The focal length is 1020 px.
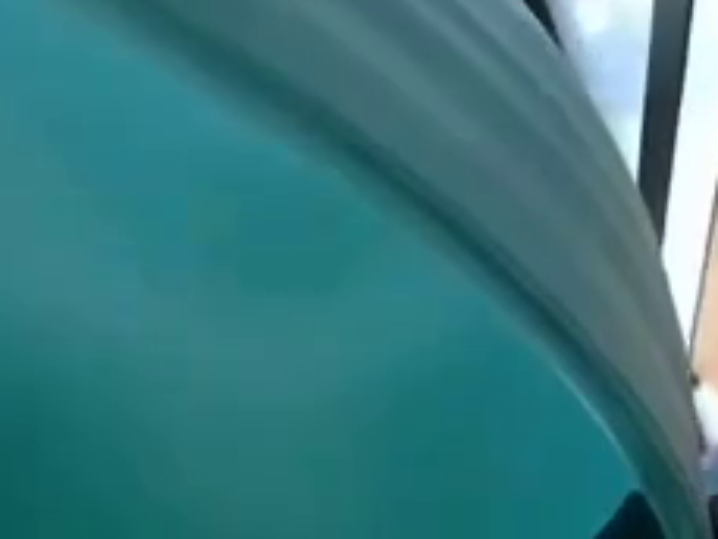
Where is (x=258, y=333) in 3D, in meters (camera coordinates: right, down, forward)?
(-0.014, 0.010, 0.163)

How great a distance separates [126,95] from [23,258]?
0.036 metres

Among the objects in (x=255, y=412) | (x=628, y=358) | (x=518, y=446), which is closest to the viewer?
(x=628, y=358)

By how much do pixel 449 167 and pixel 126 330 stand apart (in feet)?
0.352

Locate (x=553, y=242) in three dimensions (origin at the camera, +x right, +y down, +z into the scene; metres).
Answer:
(0.015, -0.002, 0.078)

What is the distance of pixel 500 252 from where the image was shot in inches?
2.84

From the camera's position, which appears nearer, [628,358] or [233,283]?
[628,358]

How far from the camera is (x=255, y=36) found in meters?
0.070

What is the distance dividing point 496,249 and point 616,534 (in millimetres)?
33

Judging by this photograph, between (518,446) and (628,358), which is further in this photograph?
(518,446)

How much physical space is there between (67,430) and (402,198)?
121mm

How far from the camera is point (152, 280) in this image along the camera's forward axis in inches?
6.52

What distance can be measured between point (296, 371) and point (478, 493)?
35 mm

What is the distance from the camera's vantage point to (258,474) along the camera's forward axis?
0.552ft

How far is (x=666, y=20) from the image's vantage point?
0.776ft

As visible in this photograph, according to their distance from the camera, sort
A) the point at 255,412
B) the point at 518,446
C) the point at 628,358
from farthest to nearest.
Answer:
the point at 255,412, the point at 518,446, the point at 628,358

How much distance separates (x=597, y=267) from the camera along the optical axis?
0.267 ft

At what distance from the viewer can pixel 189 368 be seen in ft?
0.557

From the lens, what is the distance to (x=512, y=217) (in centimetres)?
7.6

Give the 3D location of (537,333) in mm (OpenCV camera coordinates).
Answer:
(13, 5, 74)

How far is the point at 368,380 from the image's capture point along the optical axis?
0.155m
